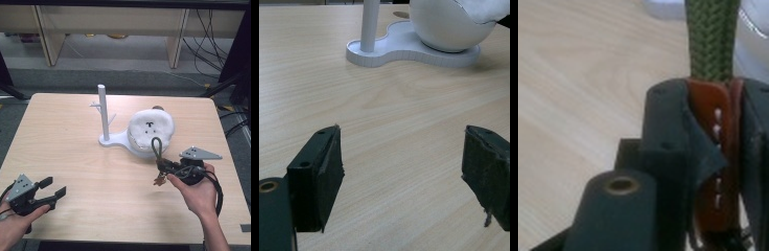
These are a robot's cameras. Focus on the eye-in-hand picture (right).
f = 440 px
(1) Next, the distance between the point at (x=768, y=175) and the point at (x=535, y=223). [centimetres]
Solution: 20.1 centimetres
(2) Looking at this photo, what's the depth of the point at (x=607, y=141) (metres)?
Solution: 0.276 metres
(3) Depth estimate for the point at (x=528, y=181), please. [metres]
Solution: 0.272 metres
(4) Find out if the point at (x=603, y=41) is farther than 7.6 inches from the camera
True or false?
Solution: true
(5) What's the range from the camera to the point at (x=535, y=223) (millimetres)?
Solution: 253 millimetres
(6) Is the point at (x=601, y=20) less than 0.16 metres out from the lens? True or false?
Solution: false
